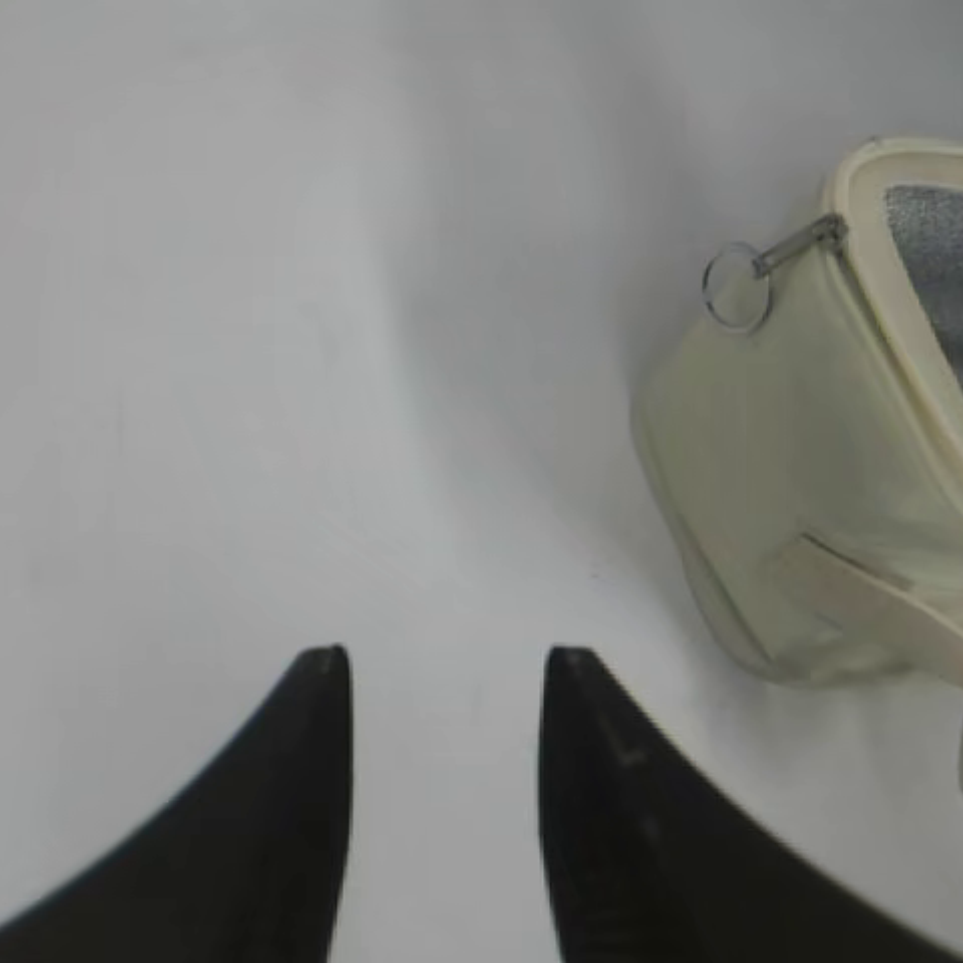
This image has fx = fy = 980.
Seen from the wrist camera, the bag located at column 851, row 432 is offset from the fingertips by 117 mm to the right.
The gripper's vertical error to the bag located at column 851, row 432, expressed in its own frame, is 20 mm down.
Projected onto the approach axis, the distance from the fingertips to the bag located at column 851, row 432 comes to 165 mm.
